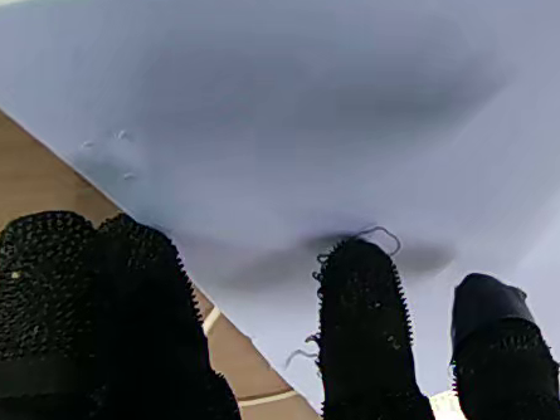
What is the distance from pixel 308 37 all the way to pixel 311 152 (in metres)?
0.027

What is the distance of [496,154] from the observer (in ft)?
0.469

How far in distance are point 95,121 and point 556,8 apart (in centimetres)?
8.0

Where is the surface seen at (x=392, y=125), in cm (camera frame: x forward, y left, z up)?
(12.9, -2.2, 1.6)

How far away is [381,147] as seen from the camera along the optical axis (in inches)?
5.25

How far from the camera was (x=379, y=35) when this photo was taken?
0.111 meters

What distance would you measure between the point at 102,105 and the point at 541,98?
0.082 meters

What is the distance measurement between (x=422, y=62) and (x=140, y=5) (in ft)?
0.155

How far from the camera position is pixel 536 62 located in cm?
12.3

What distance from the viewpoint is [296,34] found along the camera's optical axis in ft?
0.354

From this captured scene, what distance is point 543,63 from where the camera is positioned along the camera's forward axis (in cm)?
12.4

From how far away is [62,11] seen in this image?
10.0 centimetres

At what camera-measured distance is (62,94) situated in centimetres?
11.3

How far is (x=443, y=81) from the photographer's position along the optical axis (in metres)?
0.122

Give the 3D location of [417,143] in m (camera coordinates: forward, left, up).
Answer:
(0.134, -0.028, 0.013)

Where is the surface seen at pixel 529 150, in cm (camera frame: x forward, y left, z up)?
(14.4, -5.5, 1.3)

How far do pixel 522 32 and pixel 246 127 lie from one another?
5.2 cm
